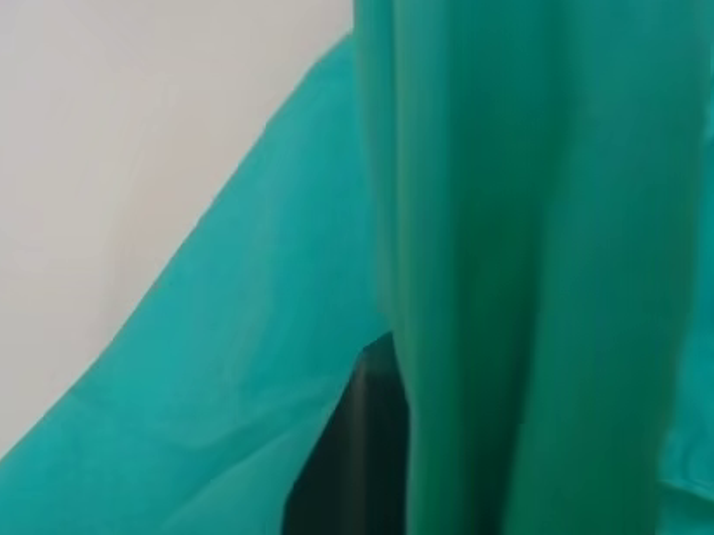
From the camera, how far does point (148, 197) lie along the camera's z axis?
0.699 feet

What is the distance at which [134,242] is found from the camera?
20.6cm

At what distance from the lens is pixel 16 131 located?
239 millimetres

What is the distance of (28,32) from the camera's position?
0.26 meters

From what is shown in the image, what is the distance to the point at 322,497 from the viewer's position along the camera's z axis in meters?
0.06

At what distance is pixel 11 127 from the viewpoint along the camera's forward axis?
0.24m

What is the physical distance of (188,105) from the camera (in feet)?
0.72

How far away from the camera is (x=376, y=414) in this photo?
7.0 cm
